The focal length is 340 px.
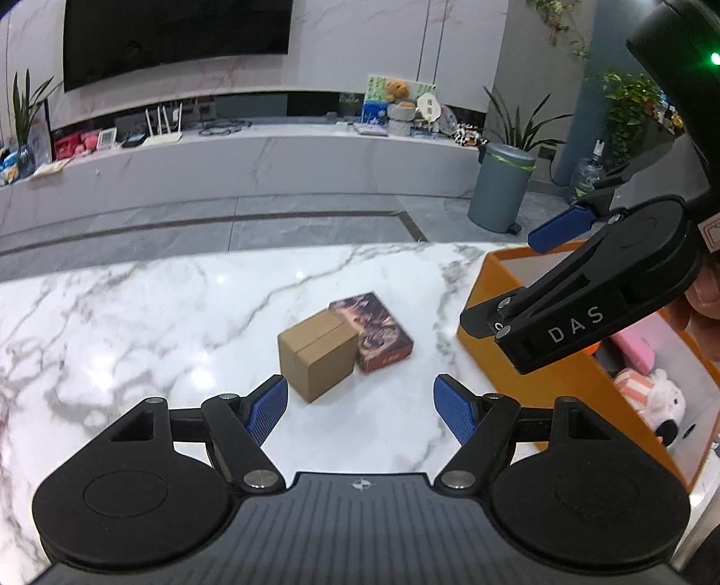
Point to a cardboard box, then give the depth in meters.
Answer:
(315, 355), 0.270 meters

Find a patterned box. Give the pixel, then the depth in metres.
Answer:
(373, 330), 0.346 metres

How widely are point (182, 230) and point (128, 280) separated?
3.233ft

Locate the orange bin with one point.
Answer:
(562, 391)

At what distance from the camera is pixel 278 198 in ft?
4.997

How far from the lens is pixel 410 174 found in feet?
5.377

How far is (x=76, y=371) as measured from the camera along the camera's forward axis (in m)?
0.268

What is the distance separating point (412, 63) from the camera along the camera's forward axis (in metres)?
1.446

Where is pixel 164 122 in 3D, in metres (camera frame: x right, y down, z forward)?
(-0.978, -0.882, 1.285)

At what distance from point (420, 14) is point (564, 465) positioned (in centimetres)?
194.8

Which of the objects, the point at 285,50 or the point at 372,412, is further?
the point at 285,50

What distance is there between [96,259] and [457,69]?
2.014 metres

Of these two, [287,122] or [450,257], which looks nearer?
[450,257]

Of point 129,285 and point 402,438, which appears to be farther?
point 129,285

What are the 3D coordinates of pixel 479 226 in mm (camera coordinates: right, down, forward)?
(583, -368, 1565)

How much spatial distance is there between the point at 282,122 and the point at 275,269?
1443 millimetres

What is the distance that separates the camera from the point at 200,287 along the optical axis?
0.399 meters

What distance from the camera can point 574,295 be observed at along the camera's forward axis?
0.313ft

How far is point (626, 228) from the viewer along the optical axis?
0.302ft

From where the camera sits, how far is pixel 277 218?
1.375 metres
